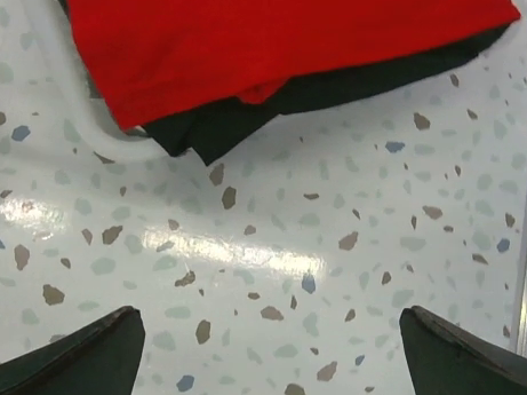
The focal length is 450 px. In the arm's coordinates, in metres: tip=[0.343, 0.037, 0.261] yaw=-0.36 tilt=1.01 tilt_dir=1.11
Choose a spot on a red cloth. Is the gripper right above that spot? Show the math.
Red cloth: pixel (169, 46)
Spot straight below the gripper: (230, 317)
Offset right in the image ≈ -0.043 m
Offset up in the image ≈ 0.146 m
Image right, in the arm's axes = (cos(yaw), sin(yaw)) = (cos(-0.36), sin(-0.36)) = (0.936, -0.352)
Image up, in the arm's axes = (-sin(yaw), cos(yaw)) = (0.352, 0.936)
Move = offset right × image right + offset up × image up = -0.043 × (0.936, -0.352) + 0.146 × (0.352, 0.936) = (0.011, 0.152) m
New position = tip + move = (0.343, 0.037) + (0.011, 0.152) = (0.354, 0.189) m
Distance to move = √(0.011² + 0.152²) = 0.152 m
Lined up (within 0.02 m)? 0.152 ≥ 0.02, so no
